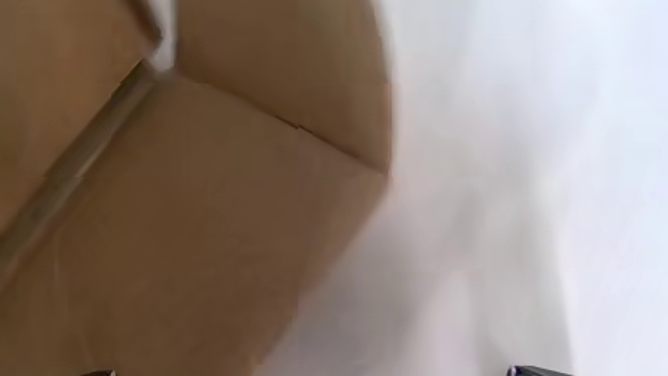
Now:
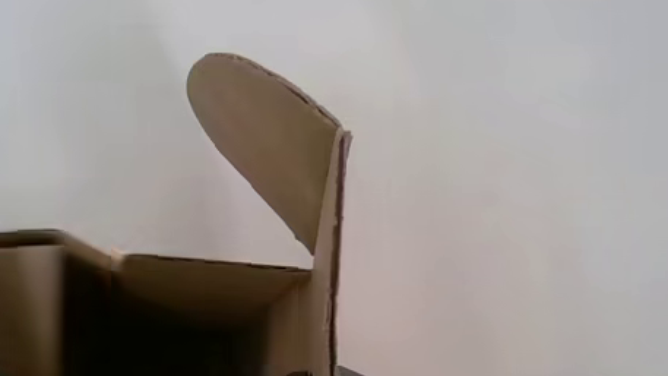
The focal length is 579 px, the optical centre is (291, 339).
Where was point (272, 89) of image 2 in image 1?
moved
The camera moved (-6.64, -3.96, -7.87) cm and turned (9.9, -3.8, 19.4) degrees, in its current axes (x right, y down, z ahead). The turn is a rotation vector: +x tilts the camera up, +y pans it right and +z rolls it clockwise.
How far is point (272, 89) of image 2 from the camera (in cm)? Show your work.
In image 1: it moved, so can't triangulate
Depth by eye ~ 8.2 cm
